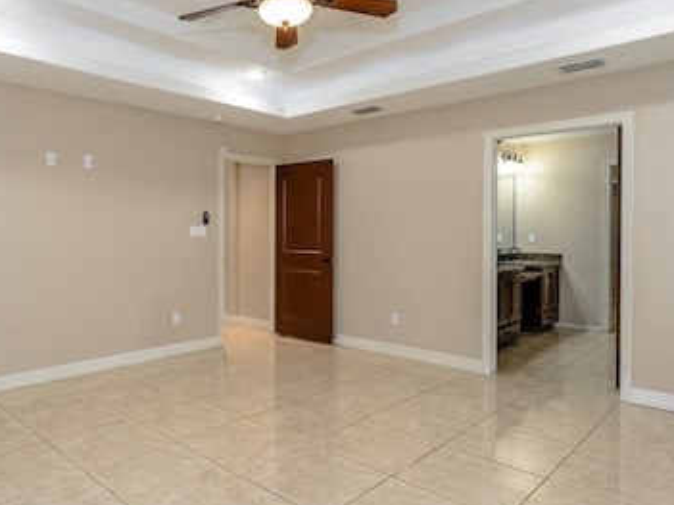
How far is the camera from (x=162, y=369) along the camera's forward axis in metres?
4.71

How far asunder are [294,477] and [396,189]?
136 inches

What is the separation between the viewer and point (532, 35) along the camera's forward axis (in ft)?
13.2

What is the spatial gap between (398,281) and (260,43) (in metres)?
2.79

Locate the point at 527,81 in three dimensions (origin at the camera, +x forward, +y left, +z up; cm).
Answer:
(447, -154, 143)

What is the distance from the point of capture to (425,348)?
17.7 feet

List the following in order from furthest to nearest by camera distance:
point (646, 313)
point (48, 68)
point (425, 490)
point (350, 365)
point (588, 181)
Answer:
point (588, 181)
point (350, 365)
point (646, 313)
point (48, 68)
point (425, 490)

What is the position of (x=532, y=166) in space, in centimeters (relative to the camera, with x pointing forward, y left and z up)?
(770, -271, 124)

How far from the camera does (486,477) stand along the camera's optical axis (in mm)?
2921

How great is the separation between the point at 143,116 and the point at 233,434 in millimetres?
3280

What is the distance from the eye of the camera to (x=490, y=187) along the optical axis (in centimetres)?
496

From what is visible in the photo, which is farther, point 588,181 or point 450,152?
point 588,181

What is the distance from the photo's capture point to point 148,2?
11.1ft

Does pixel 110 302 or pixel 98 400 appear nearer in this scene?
pixel 98 400

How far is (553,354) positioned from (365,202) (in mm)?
2567

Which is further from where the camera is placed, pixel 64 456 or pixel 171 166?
pixel 171 166

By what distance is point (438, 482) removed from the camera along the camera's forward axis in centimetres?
282

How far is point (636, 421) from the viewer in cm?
391

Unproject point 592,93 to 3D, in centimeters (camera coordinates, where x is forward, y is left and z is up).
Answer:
(445, -202, 130)

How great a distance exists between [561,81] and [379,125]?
71.1 inches

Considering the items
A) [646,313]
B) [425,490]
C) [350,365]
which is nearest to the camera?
[425,490]

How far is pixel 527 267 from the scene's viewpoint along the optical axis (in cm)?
686

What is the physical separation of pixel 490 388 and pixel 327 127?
3.36 meters
